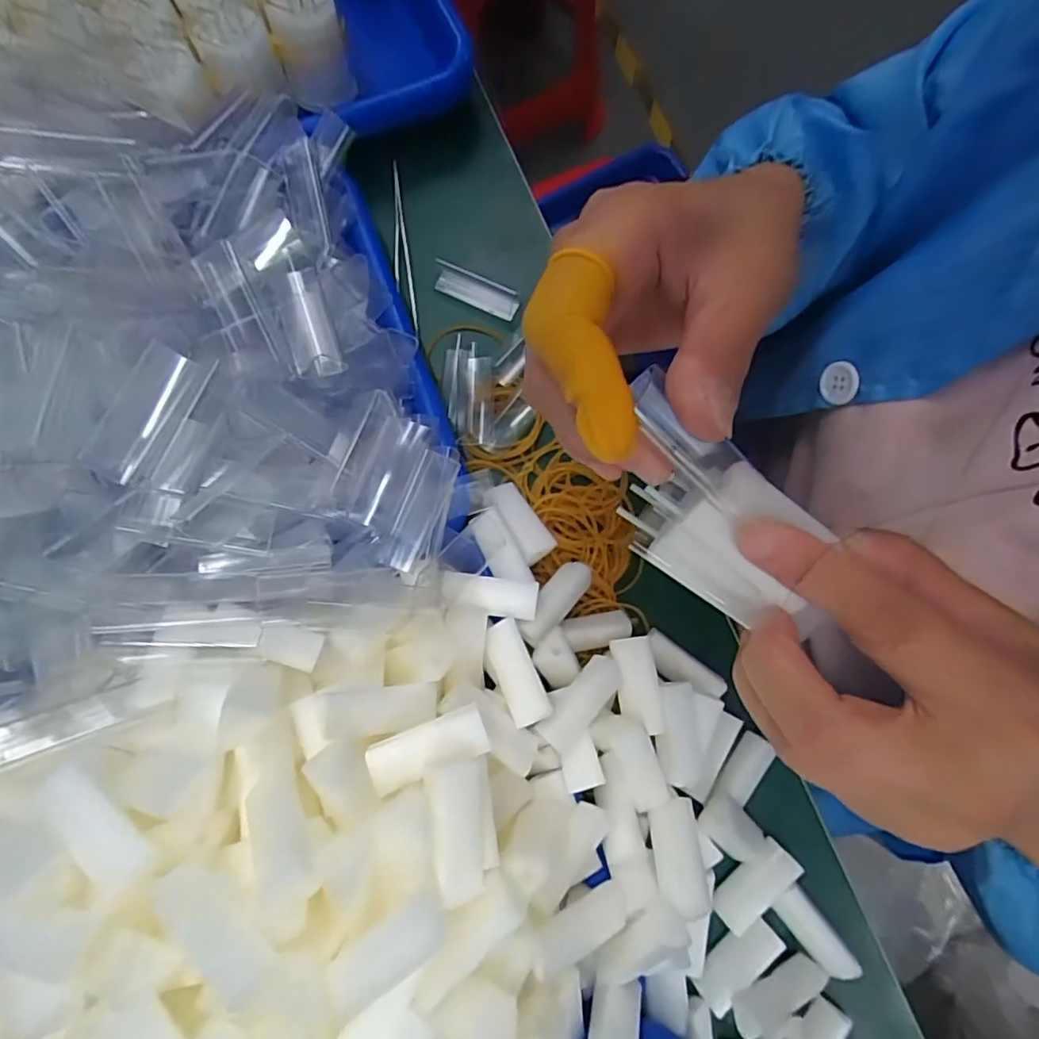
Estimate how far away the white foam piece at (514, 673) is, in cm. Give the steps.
Edges: (492, 625), (536, 723)
Physical size: about 4.8 cm
Size in the image = sqrt((536 - 492)^2 + (723 - 625)^2) = 107 px
Focal length: about 570 px
Depth = focal length * physical size / size in the image = 570 * 4.8 / 107 = 25.6 cm
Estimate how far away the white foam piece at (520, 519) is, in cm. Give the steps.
Edges: (497, 485), (545, 557)
Physical size: about 4.6 cm
Size in the image = sqrt((545 - 497)^2 + (557 - 485)^2) = 87 px
Depth = focal length * physical size / size in the image = 570 * 4.6 / 87 = 30.1 cm
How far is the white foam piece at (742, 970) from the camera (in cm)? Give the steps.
Edges: (770, 926), (703, 997)
Physical size: about 4.7 cm
Size in the image = sqrt((770 - 703)^2 + (997 - 926)^2) = 98 px
Depth = focal length * physical size / size in the image = 570 * 4.7 / 98 = 27.3 cm
